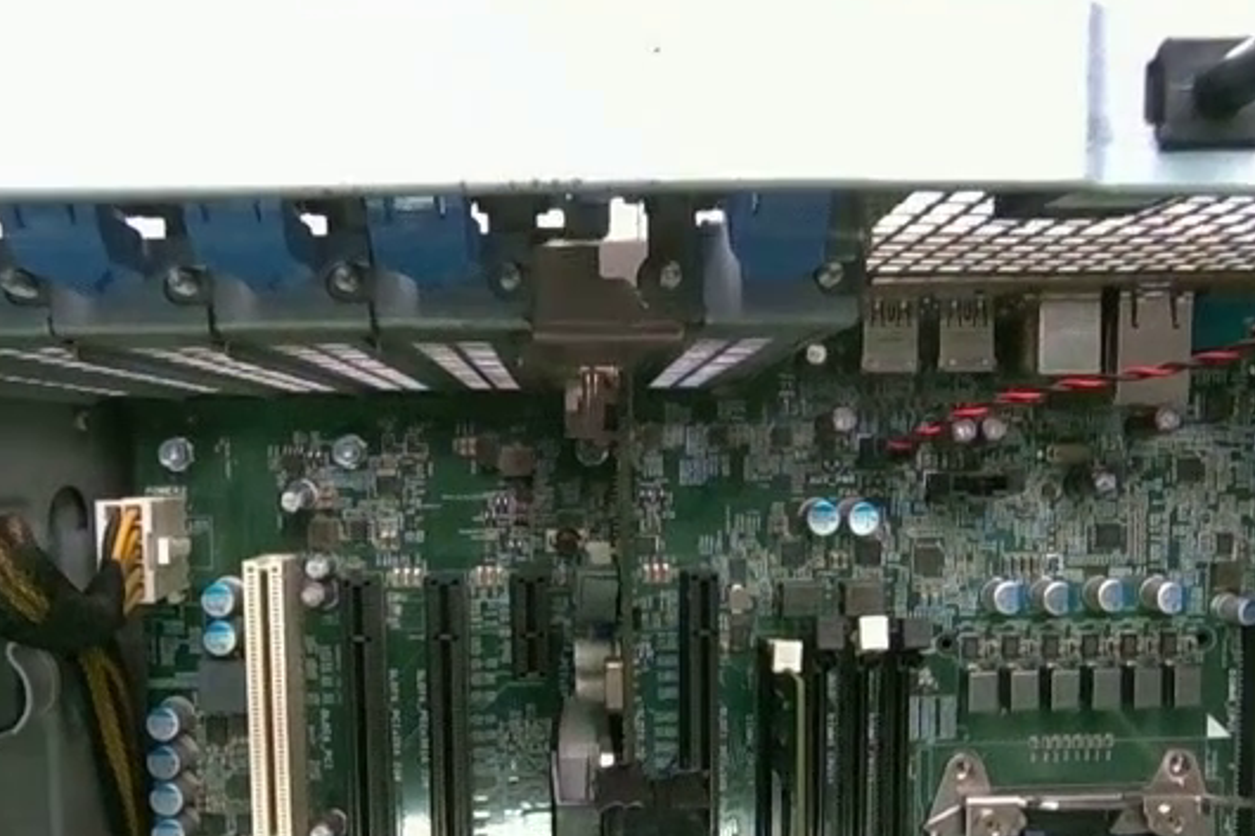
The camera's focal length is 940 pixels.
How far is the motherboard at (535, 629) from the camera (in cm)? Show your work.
Physical size: about 27.3 cm
Opposite edges: (147, 620), (1243, 648)
Size in pixels = sqrt((1243 - 147)^2 + (648 - 620)^2) = 1096 px
Distance = focal length * physical size / size in pixels = 940 * 27.3 / 1096 = 23.4 cm
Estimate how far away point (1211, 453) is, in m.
0.231
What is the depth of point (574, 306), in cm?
11.8
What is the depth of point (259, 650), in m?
0.213
